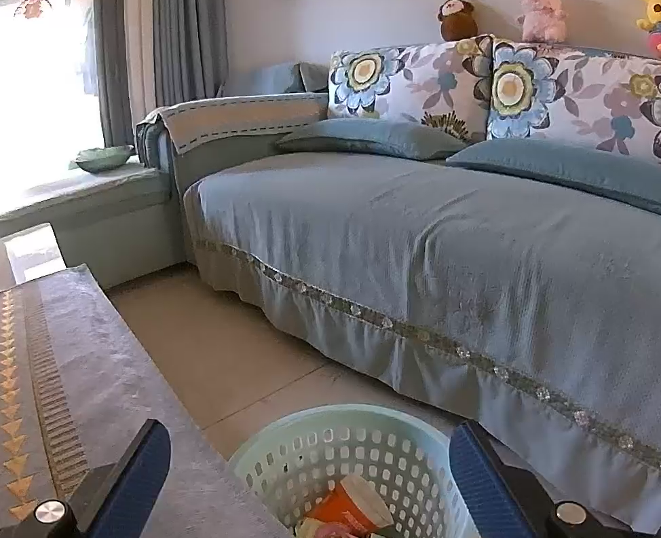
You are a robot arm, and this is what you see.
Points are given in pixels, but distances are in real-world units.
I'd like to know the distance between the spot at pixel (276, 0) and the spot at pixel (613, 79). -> approximately 189 cm
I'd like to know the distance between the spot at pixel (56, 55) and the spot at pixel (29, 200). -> approximately 156 cm
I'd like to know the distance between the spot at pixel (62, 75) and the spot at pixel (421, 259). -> approximately 263 cm
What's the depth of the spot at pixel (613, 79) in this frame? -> approximately 82 cm
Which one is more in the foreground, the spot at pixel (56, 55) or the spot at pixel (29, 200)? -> the spot at pixel (29, 200)
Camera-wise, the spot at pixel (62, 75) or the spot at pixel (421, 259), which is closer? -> the spot at pixel (421, 259)
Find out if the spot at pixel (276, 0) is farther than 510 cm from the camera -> no
